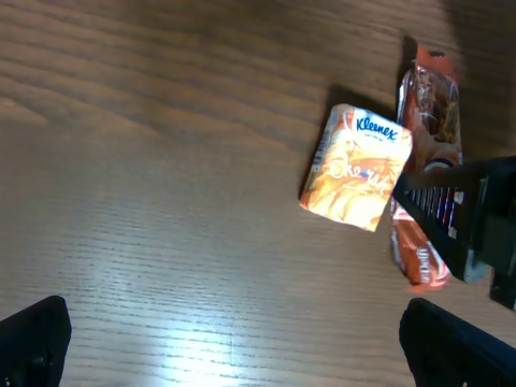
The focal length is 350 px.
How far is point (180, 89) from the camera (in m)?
0.233
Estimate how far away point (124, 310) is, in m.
0.248
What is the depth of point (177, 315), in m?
0.254
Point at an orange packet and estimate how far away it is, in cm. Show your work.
Location: (366, 144)
Edges: (337, 221), (377, 115)
Apparent size = √((377 - 337)² + (221 - 115)²) = 113 px
Actual size ≈ 7.5 cm
Distance from the camera = focal length · actual size / apparent size = 350 · 7.5 / 113 = 23.2 cm
